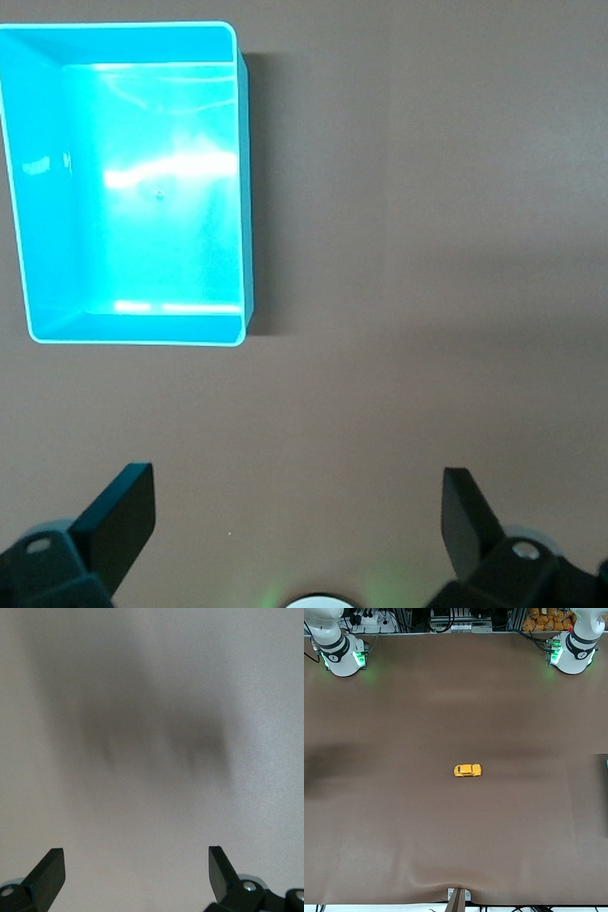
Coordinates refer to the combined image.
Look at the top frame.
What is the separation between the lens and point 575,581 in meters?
0.099

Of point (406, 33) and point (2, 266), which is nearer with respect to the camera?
point (406, 33)

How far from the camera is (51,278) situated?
582mm

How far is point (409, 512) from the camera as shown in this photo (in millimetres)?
660

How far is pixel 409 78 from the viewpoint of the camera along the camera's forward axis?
1.822ft

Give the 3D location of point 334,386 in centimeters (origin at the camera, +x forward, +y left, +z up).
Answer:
(63.5, -3.9, -10.8)

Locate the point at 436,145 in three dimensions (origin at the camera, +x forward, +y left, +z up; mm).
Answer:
(567, -155, 186)

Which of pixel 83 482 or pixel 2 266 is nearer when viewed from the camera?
pixel 2 266

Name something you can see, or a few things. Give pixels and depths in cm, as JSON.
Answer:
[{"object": "cyan bin", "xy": [243, 190], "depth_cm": 54.3}]

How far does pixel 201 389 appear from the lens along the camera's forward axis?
2.135 ft

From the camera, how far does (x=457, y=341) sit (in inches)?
23.97

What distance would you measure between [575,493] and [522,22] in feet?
1.936

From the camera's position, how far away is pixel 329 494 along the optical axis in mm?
665

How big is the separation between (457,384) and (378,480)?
0.169 metres

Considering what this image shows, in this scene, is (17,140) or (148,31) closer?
(148,31)

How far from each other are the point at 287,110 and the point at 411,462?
472mm

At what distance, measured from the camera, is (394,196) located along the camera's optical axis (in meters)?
0.582

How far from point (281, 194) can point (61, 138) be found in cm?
26.8
